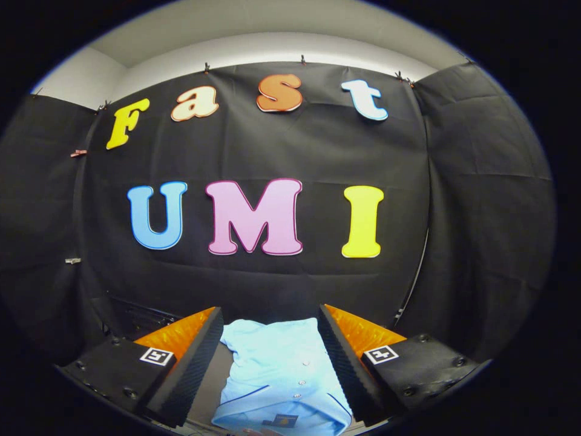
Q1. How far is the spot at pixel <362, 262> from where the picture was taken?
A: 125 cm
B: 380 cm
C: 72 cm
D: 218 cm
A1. C

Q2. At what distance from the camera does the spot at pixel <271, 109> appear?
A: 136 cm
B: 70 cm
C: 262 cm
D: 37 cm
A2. B

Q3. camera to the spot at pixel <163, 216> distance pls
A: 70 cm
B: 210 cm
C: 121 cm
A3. A

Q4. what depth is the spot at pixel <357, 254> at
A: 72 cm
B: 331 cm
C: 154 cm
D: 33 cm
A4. A

